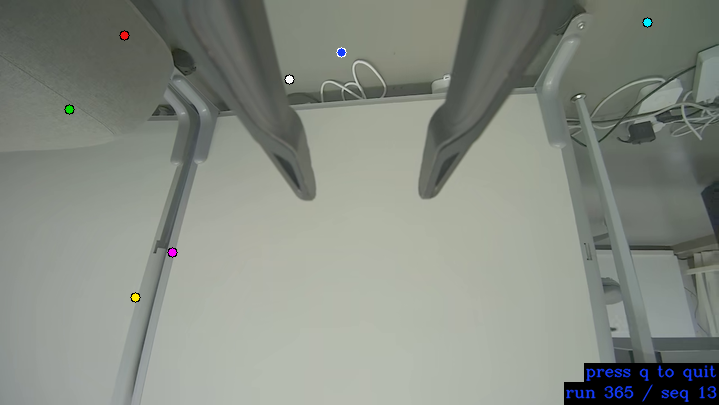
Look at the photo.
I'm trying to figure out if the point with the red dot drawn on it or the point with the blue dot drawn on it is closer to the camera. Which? the point with the red dot drawn on it
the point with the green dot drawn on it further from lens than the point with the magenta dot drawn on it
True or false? false
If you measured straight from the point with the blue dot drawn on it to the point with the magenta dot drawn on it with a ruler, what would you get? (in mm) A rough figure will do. about 686 millimeters
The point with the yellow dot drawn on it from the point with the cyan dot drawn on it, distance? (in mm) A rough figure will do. about 1403 millimeters
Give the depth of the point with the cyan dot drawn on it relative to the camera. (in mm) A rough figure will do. about 581 millimeters
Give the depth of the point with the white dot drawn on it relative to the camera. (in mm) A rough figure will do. about 796 millimeters
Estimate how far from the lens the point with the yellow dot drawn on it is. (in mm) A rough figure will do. about 678 millimeters
